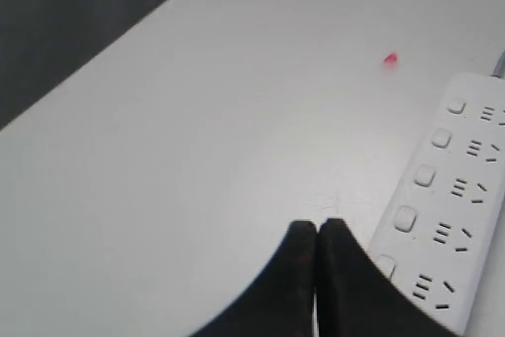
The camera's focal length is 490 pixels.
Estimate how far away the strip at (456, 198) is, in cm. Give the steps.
Actual span ≈ 6.9 cm
Opposite edges: (399, 181), (499, 211)
Span in the image = √((499 − 399)² + (211 − 181)²) = 104 px
Distance = focal length × actual span / span in the image = 490 × 6.9 / 104 = 32.5 cm
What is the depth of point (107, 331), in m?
0.322
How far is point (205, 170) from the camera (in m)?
0.413
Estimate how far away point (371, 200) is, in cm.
38.3
